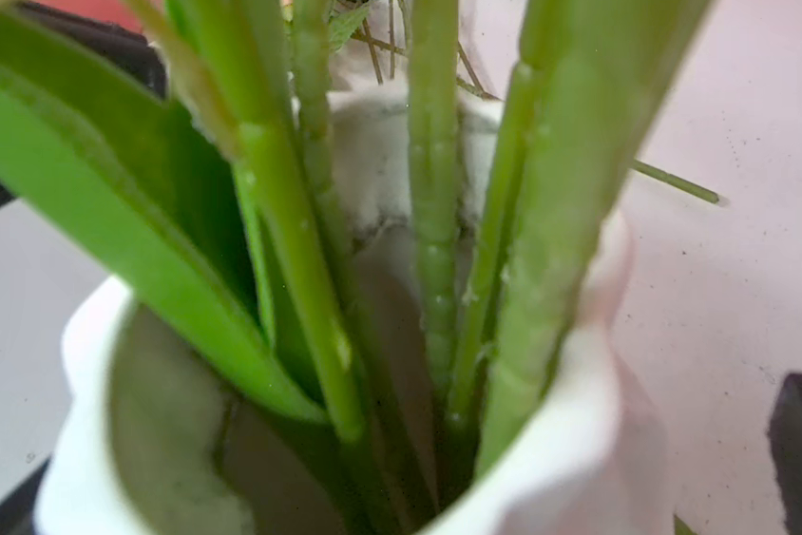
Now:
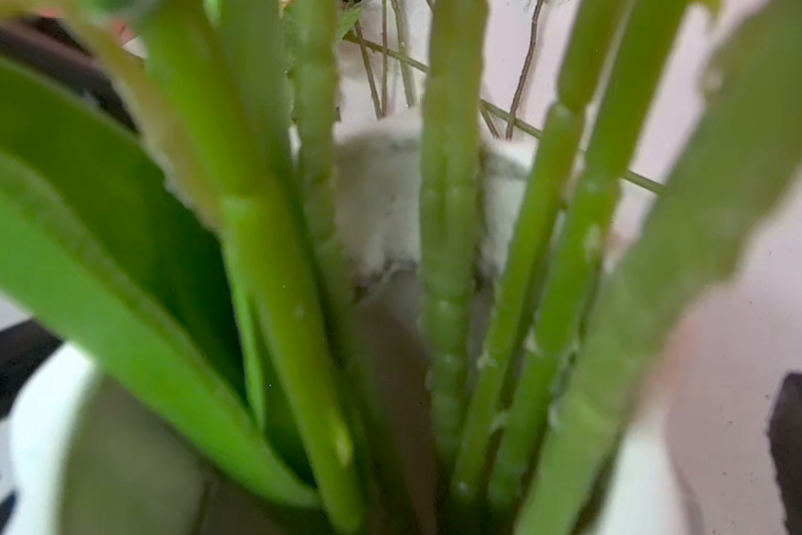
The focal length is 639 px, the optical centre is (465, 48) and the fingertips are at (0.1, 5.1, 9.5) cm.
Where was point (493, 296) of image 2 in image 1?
[475, 239]
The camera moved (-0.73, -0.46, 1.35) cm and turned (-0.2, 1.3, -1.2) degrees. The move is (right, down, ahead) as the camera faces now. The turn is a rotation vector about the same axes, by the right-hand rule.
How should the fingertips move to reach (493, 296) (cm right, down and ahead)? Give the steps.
In image 1: (475, 239)
Lens distortion: small
With the camera's turn undone = (475, 239) rotated by (0.2, -1.3, 1.2) degrees = (457, 237)
Shift in y = 237 - 296 = -59 px
Pixels from centre = 237 - 48 = 189 px
Depth = (focal length * move down - pixels from centre * move ahead) / shift = (639 * (-0.46) - 189 * 1.35) / (-59) = (-293.94 - 255.15) / (-59) = -549.09 / (-59) = 9.3 cm
Right of the camera ≈ 0.4 cm
Down from the camera ≈ 3.4 cm
Offset = (right, down, depth) - fingertips = (0.4, 3.4, 9.3) - (0.1, 5.1, 9.5) = (0.3, -1.7, -0.2) cm
Would the fingertips close on that exact spot? maybe
